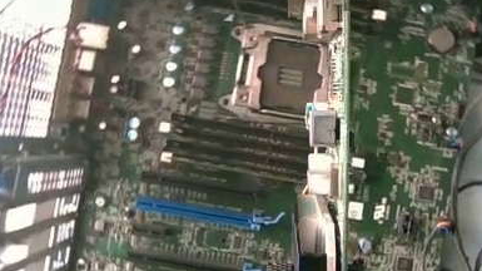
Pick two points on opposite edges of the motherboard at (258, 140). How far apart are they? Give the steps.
Physical size ≈ 30.2 cm
Edge pixels: (70, 140), (460, 140)
Size in pixels = 460 − 70 = 390 px
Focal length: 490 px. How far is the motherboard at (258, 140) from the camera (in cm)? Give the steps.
Depth = focal length × physical size / size in pixels = 490 × 30.2 / 390 = 37.9 cm
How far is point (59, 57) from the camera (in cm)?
34.7
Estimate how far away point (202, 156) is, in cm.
38.3
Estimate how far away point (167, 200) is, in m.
0.380
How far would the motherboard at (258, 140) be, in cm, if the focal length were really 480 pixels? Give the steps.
Depth = focal length × physical size / size in pixels = 480 × 30.2 / 390 = 37.2 cm
